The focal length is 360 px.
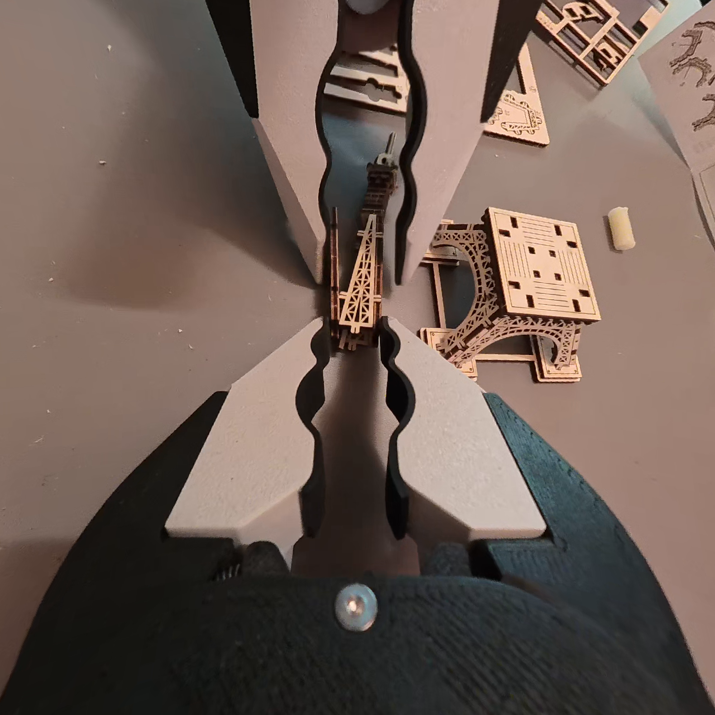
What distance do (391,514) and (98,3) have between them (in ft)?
0.843

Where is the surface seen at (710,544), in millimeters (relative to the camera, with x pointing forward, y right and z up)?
(179, 172, -91)

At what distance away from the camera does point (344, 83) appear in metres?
0.199

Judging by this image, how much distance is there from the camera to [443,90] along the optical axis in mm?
113

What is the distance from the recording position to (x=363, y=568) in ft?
0.443

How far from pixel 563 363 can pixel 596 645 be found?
148 mm

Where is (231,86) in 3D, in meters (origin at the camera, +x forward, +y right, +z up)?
(0.178, -0.062, 0.134)

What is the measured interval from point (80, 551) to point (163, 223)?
0.131 meters

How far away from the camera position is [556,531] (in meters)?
0.063

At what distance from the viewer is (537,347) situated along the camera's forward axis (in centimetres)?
17.8

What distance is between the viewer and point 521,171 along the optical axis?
218mm

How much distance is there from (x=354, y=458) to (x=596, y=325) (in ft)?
0.503

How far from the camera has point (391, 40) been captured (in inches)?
5.57

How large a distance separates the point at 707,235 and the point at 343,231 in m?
0.260

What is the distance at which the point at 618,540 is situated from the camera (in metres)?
0.062

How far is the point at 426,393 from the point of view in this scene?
0.306ft

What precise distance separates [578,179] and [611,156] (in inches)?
1.70

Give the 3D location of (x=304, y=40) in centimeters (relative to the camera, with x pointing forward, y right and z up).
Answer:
(10.6, -1.5, 9.3)
